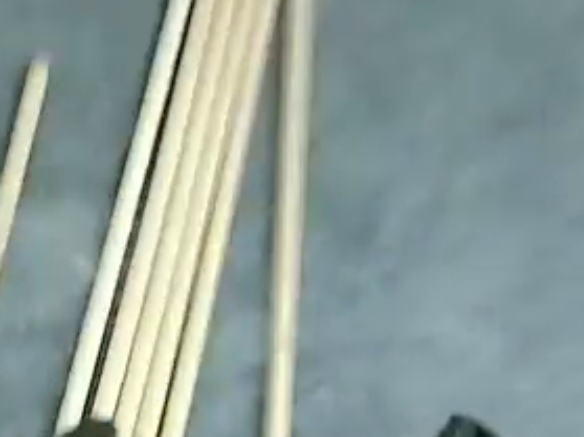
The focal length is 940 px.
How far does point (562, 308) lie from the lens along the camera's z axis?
283 millimetres

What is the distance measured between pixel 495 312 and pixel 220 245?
8.2 cm

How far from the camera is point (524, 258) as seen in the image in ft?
0.93

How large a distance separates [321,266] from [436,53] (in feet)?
0.25

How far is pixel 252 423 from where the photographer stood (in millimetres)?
252

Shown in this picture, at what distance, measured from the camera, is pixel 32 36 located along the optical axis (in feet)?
0.86

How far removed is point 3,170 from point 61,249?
1.06 inches

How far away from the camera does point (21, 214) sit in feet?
0.82

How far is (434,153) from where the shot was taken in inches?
11.23

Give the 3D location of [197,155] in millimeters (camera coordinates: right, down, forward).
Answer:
(-26, -17, 261)

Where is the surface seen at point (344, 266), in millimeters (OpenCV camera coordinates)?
(15, 14, 269)

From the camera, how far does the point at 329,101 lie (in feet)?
0.92

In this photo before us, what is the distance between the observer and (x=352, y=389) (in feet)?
0.86

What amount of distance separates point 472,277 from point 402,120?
5.0 centimetres

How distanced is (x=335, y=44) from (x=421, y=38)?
0.089 ft

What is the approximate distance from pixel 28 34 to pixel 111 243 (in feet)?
0.21

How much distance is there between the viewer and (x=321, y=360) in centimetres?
26.1

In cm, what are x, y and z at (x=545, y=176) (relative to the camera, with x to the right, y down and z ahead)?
(7.5, -1.2, 29.2)
